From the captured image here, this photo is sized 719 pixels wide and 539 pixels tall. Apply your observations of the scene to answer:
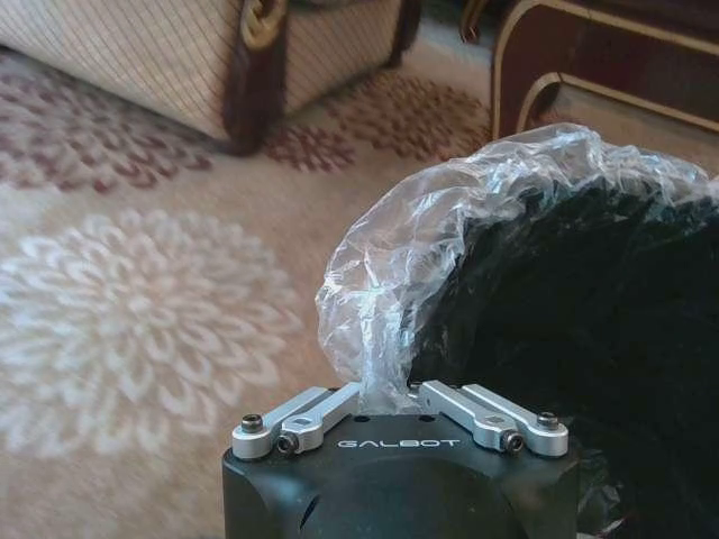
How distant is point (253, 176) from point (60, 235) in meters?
0.367

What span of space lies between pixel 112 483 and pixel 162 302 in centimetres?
26.0

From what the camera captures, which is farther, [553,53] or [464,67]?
[464,67]

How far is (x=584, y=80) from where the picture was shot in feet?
2.322

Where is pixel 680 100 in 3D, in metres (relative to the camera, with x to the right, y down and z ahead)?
(0.486, -0.267, 0.668)

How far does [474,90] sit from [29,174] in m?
1.338

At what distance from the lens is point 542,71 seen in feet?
2.384

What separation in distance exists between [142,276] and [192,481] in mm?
335

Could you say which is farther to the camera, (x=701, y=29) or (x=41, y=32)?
(x=41, y=32)

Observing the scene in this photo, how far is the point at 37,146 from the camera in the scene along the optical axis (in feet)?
2.863

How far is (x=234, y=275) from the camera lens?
2.346ft

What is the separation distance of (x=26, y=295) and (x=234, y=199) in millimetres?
376

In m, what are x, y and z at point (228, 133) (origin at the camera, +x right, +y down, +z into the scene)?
(-0.271, -0.291, 0.900)

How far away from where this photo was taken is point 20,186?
2.554 feet

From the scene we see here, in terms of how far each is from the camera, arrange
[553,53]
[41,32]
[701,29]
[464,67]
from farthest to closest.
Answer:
[464,67], [41,32], [553,53], [701,29]

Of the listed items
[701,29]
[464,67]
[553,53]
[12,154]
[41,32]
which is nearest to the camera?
[701,29]

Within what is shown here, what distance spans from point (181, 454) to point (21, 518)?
0.493 ft

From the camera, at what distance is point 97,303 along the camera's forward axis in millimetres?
629

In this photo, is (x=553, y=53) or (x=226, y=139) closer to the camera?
(x=553, y=53)

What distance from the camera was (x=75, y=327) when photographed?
59.6 cm

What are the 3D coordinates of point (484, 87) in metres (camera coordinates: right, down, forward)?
(0.441, -0.675, 1.575)

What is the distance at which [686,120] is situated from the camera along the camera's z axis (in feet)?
2.231

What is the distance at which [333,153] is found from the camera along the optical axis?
1.059m
